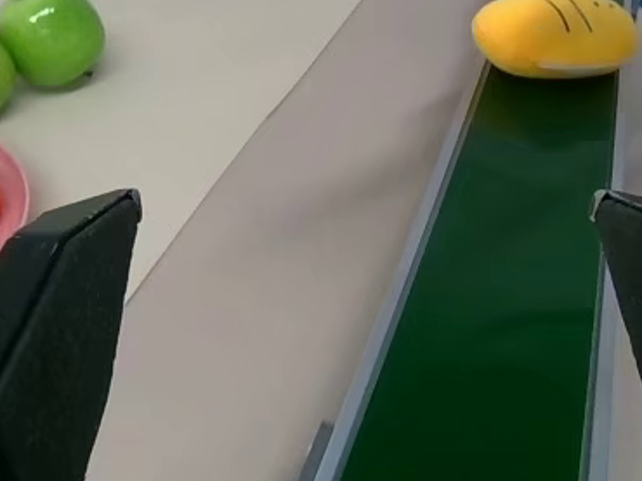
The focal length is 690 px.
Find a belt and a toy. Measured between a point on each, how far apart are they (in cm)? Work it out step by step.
Belt: at (498, 344), depth: about 26.9 cm
Toy: at (554, 32), depth: about 39.7 cm
Difference in the image plane: about 16.4 cm
Depth difference = 39.7 - 26.9 = 12.8 cm
Distance = sqrt(difference in the image plane^2 + depth difference^2) = sqrt(16.4^2 + 12.8^2) = 20.8 cm
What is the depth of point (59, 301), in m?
0.072
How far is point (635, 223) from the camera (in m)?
0.094
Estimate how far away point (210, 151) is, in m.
0.470
